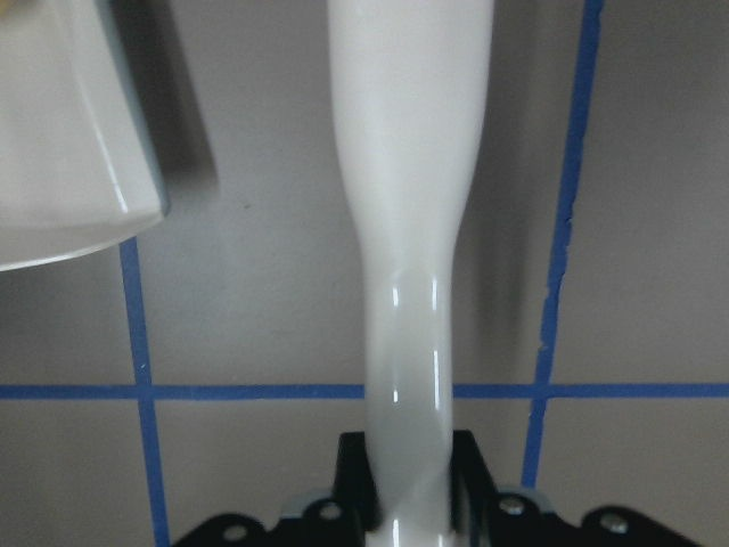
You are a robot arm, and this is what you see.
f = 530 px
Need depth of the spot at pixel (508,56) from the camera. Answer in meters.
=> About 0.264 meters.
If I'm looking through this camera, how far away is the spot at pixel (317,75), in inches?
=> About 10.4 inches.
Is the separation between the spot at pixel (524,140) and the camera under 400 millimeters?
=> Yes.
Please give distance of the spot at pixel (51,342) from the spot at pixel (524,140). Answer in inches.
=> About 11.4 inches.
